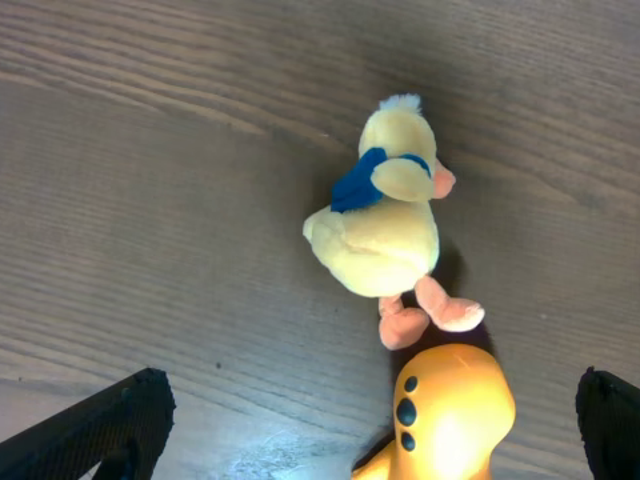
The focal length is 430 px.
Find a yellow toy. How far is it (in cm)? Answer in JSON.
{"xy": [454, 412], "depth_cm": 21.7}
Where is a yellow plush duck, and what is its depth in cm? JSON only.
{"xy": [371, 234], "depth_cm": 22.8}
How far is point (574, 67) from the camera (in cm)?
32.2
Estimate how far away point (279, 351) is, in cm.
27.7
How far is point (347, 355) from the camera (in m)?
0.279
